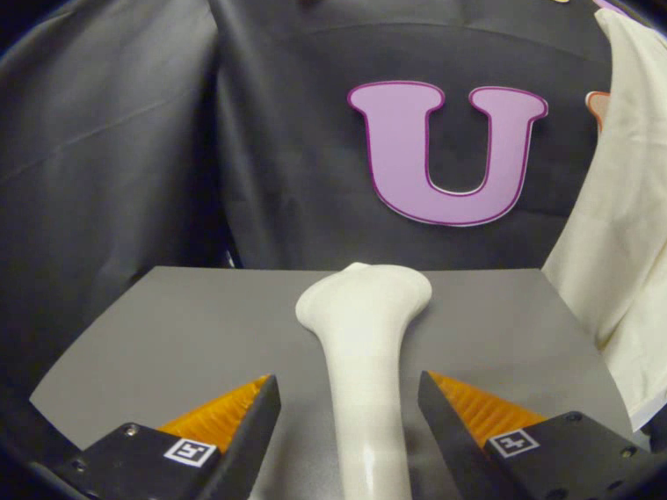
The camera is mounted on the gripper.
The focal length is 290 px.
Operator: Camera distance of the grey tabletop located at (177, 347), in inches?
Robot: Approx. 8.8 in
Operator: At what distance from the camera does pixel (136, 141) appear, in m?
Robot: Approx. 0.366 m
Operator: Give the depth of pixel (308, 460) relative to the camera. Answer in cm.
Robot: Approx. 13.0 cm
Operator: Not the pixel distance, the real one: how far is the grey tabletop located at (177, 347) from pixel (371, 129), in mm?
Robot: Approx. 450 mm
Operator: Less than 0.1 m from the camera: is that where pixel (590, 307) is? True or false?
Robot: False
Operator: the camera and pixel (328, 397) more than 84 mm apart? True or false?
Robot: True
